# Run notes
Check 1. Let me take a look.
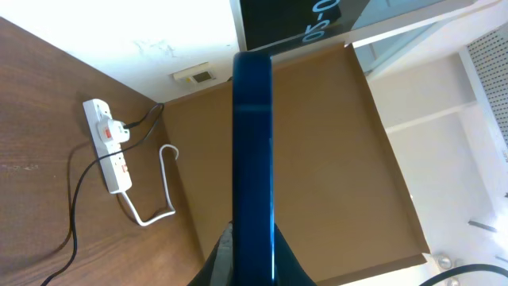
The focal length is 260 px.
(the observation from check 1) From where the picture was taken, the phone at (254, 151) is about 68 mm away.
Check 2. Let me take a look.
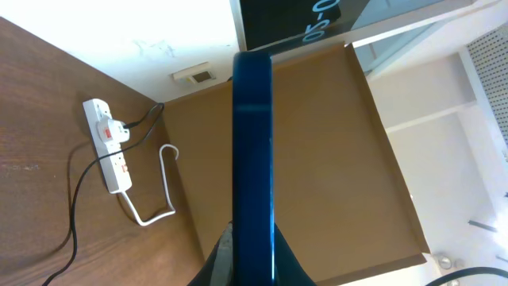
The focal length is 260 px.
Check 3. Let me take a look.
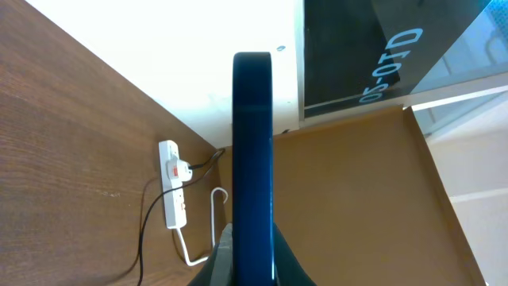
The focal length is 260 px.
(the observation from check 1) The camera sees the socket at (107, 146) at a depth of 543 mm.
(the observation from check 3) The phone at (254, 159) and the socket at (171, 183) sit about 560 mm from each other.
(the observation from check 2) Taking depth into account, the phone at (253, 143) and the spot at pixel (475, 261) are 2981 mm apart.
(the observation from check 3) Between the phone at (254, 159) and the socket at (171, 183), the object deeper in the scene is the socket.
